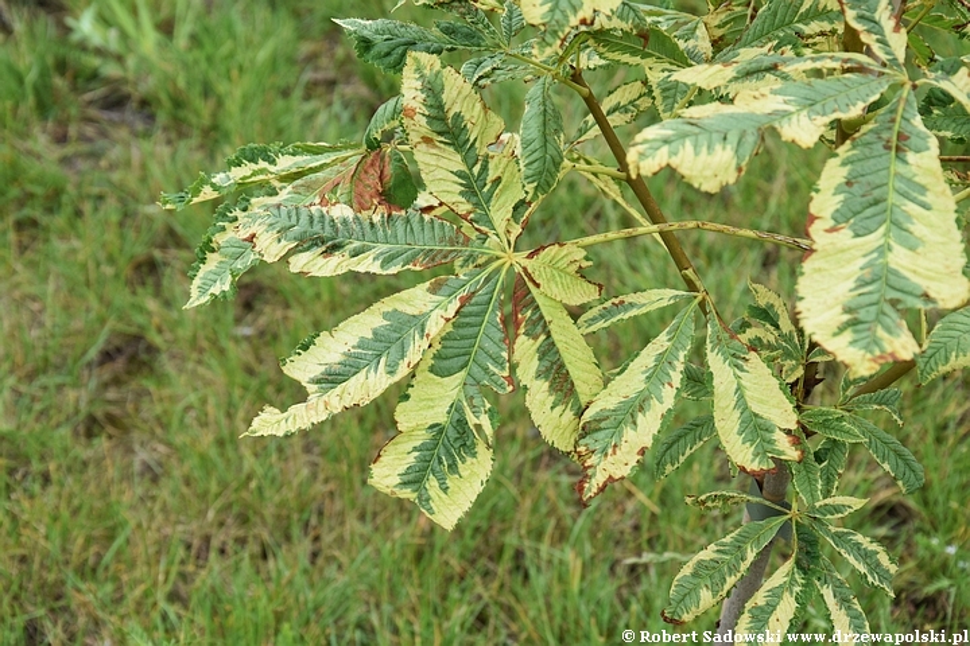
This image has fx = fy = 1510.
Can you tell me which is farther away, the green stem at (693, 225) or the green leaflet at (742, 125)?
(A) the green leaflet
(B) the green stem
B
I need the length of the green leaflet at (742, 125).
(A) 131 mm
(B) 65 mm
A
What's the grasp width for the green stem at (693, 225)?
5 mm
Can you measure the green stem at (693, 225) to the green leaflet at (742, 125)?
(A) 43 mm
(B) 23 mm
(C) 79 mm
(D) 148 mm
D
